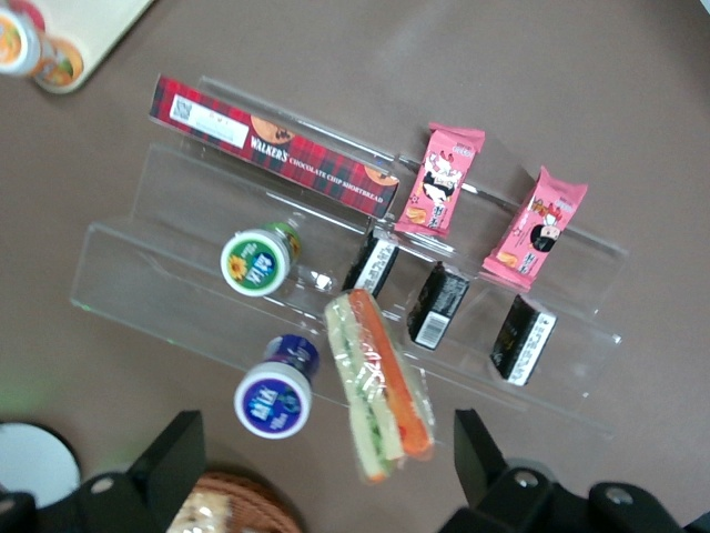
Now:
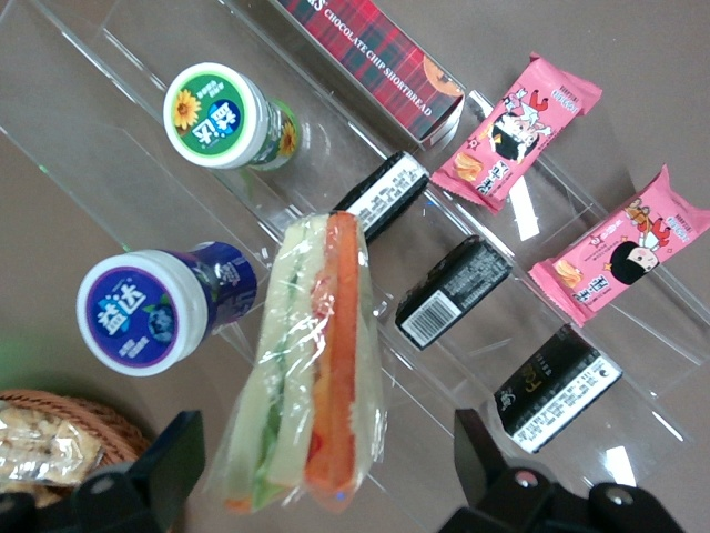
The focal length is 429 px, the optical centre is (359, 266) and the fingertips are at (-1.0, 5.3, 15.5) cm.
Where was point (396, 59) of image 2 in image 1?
[348, 174]
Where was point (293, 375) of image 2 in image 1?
[374, 401]
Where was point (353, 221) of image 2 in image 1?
[365, 294]
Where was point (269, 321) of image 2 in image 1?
[344, 375]
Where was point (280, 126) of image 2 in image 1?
[289, 244]
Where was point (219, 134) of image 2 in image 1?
[264, 274]
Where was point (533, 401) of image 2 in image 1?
[512, 354]
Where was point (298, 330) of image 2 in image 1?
[364, 374]
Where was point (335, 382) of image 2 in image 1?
[398, 395]
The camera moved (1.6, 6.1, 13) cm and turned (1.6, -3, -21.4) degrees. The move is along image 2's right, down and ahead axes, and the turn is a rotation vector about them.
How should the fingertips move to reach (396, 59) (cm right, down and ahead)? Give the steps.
In image 1: (348, 174)
Lens distortion: small
With the camera's turn undone = (348, 174) rotated by (-1.6, 3, 21.4) degrees = (402, 192)
Parallax in y = 192 − 59 = 133 px
Pixels from centre = 192 − 266 = -74 px
Depth = (focal length × move down − pixels from centre × move ahead) / parallax = (429 × 6.1 − (-74) × 13) / 133 = (2616.9 − (-962)) / 133 = 3578.9 / 133 = 26.9 cm
Right of the camera = (x − centre x) × depth / focal length = (396 − 359) × 26.9 / 429 = 2.3 cm
Down from the camera = (y − centre y) × depth / focal length = (59 − 266) × 26.9 / 429 = -13.0 cm
Offset = (right, down, depth) − fingertips = (2.3, -13.0, 26.9) − (-1.0, 5.3, 15.5) = (3.3, -18.3, 11.4) cm
Would closing now pinch that exact spot? no
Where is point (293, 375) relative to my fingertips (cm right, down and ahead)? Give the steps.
In image 1: (374, 401)
Lens distortion: small
With the camera's turn undone = (374, 401) rotated by (-1.6, 3, 21.4) degrees = (343, 414)
Parallax in x = 343 − 293 = 50 px
Pixels from centre = 343 − 359 = -16 px
Depth = (focal length × move right − pixels from centre × move ahead) / parallax = (429 × 1.6 − (-16) × 13) / 50 = (686.4 − (-208)) / 50 = 894.4 / 50 = 17.9 cm
Right of the camera = (x − centre x) × depth / focal length = (293 − 359) × 17.9 / 429 = -2.8 cm
Down from the camera = (y − centre y) × depth / focal length = (375 − 266) × 17.9 / 429 = 4.5 cm
Offset = (right, down, depth) − fingertips = (-2.8, 4.5, 17.9) − (-1.0, 5.3, 15.5) = (-1.8, -0.8, 2.4) cm
Would closing now pinch that exact spot? no
